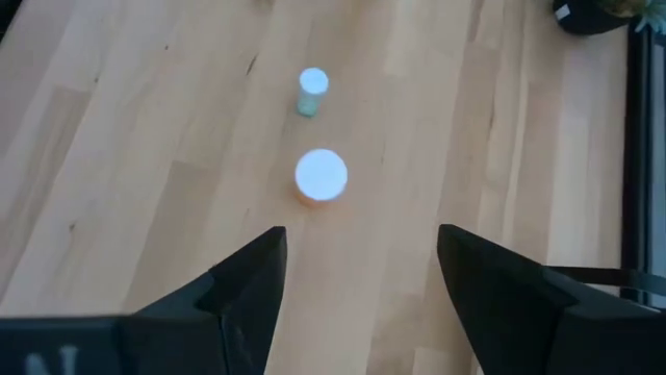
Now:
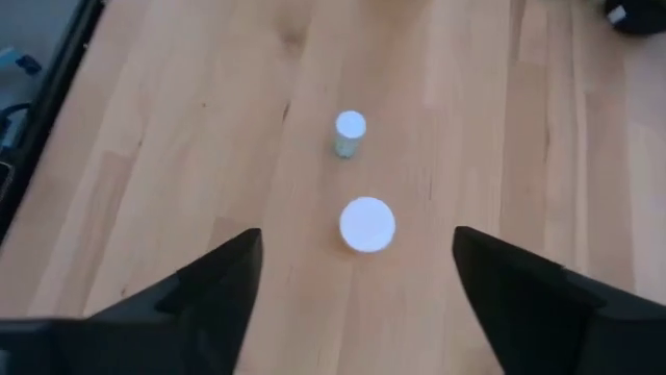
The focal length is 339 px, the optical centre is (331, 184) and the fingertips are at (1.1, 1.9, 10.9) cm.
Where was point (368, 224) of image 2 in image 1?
[322, 172]
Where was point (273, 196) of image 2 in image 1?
[233, 144]
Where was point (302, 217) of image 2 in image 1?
[260, 166]
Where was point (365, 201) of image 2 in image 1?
[322, 153]
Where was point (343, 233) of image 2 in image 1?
[298, 181]
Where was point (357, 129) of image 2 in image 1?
[320, 86]
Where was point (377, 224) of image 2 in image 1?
[330, 175]
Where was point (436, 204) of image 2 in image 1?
[387, 164]
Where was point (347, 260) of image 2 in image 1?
[300, 207]
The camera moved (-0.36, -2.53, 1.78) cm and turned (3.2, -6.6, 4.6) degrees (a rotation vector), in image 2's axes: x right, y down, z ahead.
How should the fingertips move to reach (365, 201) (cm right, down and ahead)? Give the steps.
In image 1: (322, 153)
Lens distortion: small
Corrected for the turn = (322, 153) rotated by (-3.2, 6.6, -4.6) degrees = (359, 171)
Shift in y = 171 - 201 = -30 px
Pixels from centre = 171 - 184 = -13 px
Depth = (focal length * move down - pixels from centre * move ahead) / shift = (339 * (-2.53) - (-13) * 1.78) / (-30) = (-857.67 - (-23.14)) / (-30) = -834.53 / (-30) = 27.8 cm
Right of the camera = (x - centre x) * depth / focal length = (365 - 331) * 27.8 / 339 = 2.8 cm
Down from the camera = (y - centre y) * depth / focal length = (201 - 184) * 27.8 / 339 = 1.4 cm
Offset = (right, down, depth) - fingertips = (2.8, 1.4, 27.8) - (1.1, 1.9, 10.9) = (1.7, -0.5, 16.9) cm
Between the fingers? no
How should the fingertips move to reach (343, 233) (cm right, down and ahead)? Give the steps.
In image 1: (298, 181)
Lens distortion: small
Corrected for the turn = (298, 181) rotated by (-3.2, 6.6, -4.6) degrees = (338, 201)
Shift in y = 201 - 233 = -32 px
Pixels from centre = 201 - 184 = 17 px
Depth = (focal length * move down - pixels from centre * move ahead) / shift = (339 * (-2.53) - 17 * 1.78) / (-32) = (-857.67 - 30.26) / (-32) = -887.93 / (-32) = 27.7 cm
Right of the camera = (x - centre x) * depth / focal length = (343 - 331) * 27.7 / 339 = 1.0 cm
Down from the camera = (y - centre y) * depth / focal length = (233 - 184) * 27.7 / 339 = 4.0 cm
Offset = (right, down, depth) - fingertips = (1.0, 4.0, 27.7) - (1.1, 1.9, 10.9) = (-0.1, 2.1, 16.8) cm
Between the fingers? no
